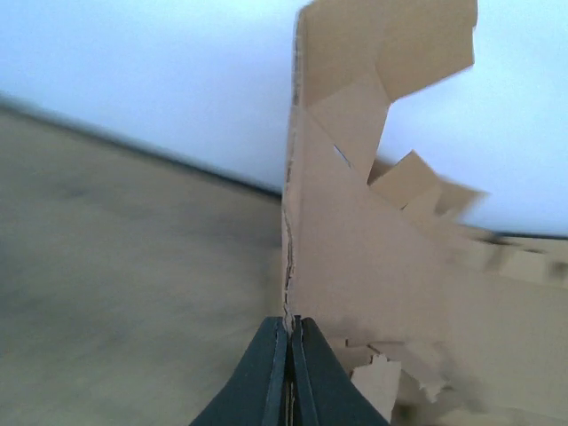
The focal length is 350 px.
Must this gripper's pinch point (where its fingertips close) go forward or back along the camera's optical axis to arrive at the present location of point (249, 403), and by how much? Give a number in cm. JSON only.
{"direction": "back", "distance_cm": 4.0}

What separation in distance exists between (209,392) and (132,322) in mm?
108

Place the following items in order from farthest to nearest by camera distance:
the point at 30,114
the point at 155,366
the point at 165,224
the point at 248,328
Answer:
the point at 30,114
the point at 165,224
the point at 248,328
the point at 155,366

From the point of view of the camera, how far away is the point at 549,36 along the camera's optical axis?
0.316 metres

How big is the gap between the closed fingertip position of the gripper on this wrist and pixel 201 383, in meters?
0.300

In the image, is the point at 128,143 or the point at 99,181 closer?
the point at 99,181

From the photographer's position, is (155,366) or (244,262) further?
(244,262)

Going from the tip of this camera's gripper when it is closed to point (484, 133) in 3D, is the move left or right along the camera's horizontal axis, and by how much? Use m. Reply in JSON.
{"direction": "right", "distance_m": 0.239}

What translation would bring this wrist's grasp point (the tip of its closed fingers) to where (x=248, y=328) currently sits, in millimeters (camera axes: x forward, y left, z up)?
(298, 40, -97)

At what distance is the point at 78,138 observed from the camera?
476mm

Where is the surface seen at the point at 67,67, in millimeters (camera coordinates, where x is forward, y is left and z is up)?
(425, 267, 180)

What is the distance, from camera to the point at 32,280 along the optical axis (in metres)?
0.359

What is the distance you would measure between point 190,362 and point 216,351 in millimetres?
29

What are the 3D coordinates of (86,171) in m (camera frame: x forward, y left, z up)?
(0.450, 0.256, 0.054)

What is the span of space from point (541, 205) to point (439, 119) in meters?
0.226

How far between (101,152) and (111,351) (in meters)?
0.269

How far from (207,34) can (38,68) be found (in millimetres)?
239

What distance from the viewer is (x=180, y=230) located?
1.444ft

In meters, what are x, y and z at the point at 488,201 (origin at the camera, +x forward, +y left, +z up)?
(0.500, -0.300, 0.016)

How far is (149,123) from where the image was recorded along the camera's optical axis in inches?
18.81

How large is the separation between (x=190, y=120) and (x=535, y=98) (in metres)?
0.403

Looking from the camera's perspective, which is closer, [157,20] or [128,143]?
[157,20]

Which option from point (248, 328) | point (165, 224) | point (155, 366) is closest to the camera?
point (155, 366)

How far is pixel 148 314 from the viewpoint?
0.371 meters

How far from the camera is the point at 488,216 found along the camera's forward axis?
523mm

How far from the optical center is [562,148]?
16.04 inches

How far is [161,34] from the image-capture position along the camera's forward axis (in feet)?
1.218
